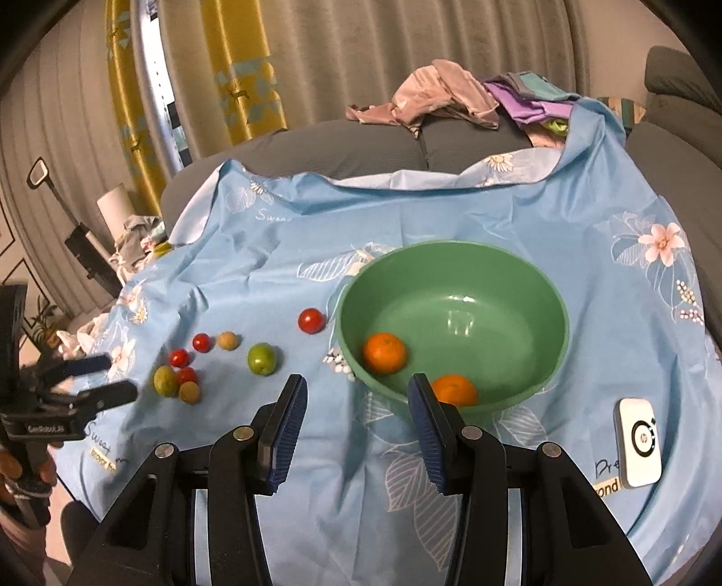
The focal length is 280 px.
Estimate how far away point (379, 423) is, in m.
0.234
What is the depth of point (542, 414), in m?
0.201
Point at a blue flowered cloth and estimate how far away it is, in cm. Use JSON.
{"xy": [316, 235], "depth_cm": 52.3}
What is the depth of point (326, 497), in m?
0.178
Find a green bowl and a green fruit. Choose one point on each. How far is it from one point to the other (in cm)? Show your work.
Green bowl: at (497, 288), depth ≈ 28.6 cm
Green fruit: at (261, 358), depth ≈ 28.7 cm
Difference across the image ≈ 27.3 cm
Depth difference = 28.7 - 28.6 = 0.1 cm
Total distance = √(difference across the image² + depth difference²) = √(27.3² + 0.1²) = 27.3 cm
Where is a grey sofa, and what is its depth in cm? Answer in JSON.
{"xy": [342, 149], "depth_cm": 57.2}
